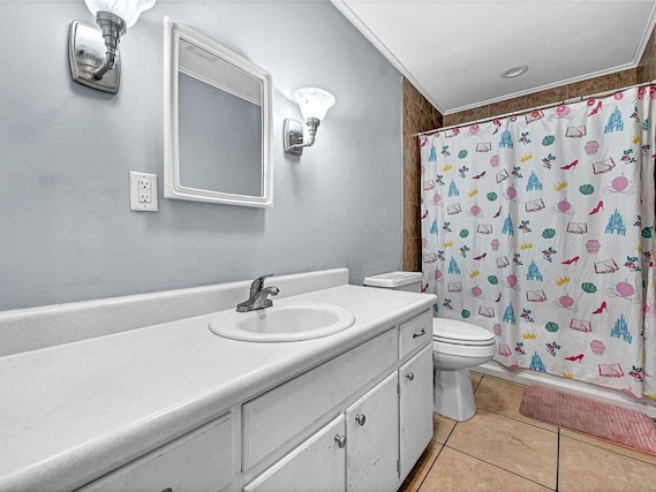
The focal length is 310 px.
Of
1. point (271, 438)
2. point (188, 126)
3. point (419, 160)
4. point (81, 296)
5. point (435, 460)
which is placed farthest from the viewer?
point (419, 160)

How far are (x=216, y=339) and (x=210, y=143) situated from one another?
2.29 ft

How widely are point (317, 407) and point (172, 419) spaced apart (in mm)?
386

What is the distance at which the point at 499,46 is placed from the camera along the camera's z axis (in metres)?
1.97

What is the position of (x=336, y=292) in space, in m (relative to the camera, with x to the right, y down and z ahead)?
(0.04, 0.22, 1.45)

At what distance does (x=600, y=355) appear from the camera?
1828 millimetres

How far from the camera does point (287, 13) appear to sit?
1.38 m

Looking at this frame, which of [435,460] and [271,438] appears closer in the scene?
[271,438]

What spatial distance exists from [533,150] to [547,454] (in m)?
1.78

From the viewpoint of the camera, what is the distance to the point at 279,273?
1339 mm

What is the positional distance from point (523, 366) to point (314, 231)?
177cm

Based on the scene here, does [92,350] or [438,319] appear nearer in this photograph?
[92,350]

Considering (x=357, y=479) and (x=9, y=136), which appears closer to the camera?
(x=9, y=136)

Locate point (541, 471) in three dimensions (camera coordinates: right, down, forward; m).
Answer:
(0.94, 0.99, 1.32)

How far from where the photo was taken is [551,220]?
6.47 ft

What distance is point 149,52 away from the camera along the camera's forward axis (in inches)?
37.1

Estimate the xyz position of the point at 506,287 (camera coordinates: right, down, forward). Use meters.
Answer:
(1.25, 0.29, 2.11)

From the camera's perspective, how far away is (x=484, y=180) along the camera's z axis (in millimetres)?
2218

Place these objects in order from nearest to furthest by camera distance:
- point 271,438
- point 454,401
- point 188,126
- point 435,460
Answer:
point 271,438
point 188,126
point 435,460
point 454,401

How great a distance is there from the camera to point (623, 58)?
2.07m

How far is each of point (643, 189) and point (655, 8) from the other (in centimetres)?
96

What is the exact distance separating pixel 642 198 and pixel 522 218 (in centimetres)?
59

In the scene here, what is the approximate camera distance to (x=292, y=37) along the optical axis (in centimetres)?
141
